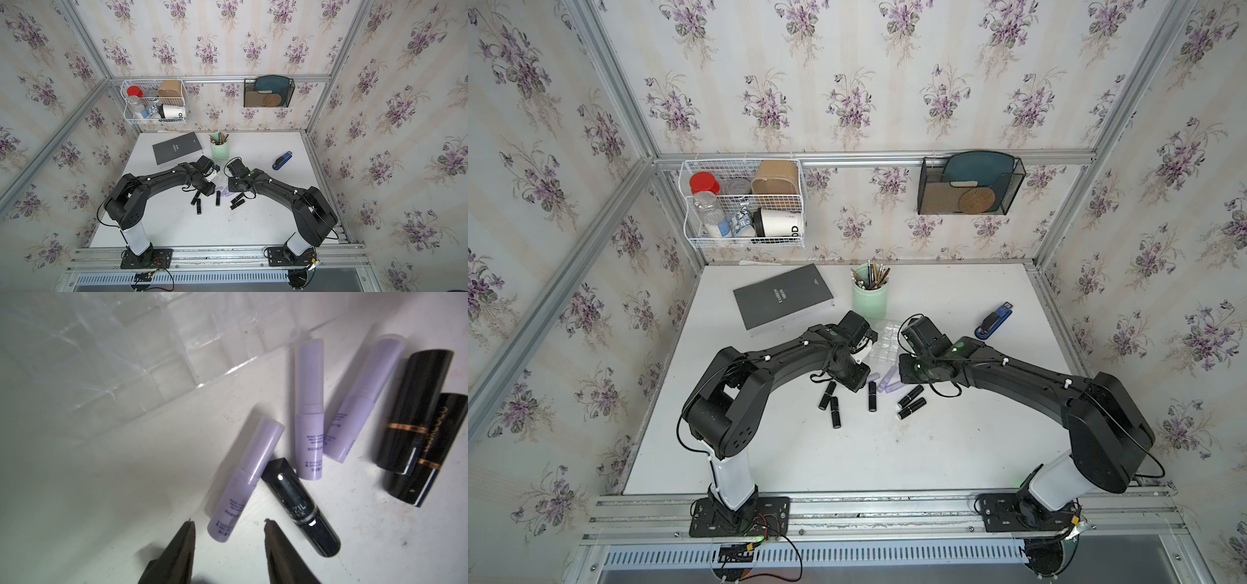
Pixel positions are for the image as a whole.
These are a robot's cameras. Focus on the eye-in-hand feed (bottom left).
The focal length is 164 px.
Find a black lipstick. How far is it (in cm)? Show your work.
Pixel: (301, 509)
Edge pixels: (290, 517), (313, 500)
Size in pixels = sqrt((313 - 290)^2 + (517 - 500)^2) = 29 px
Real size ≈ 1.9 cm
Depth = focal length * real size / size in pixels = 164 * 1.9 / 29 = 10.7 cm
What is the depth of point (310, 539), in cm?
11.7
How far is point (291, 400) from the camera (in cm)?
11.3
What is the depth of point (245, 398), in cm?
10.8
